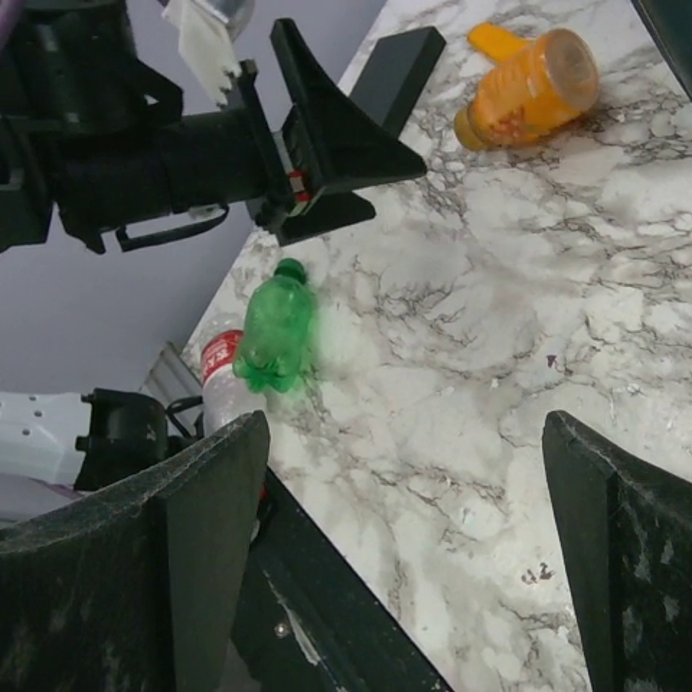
Going left to right through the image, is the orange bottle at 544,82 the first of the green plastic bottle at 271,356 and the orange bottle at 544,82 you would count?
no
If the orange bottle at 544,82 is struck on the side facing away from the green plastic bottle at 271,356, which way does it get knocked from the camera's view, left or right?
left
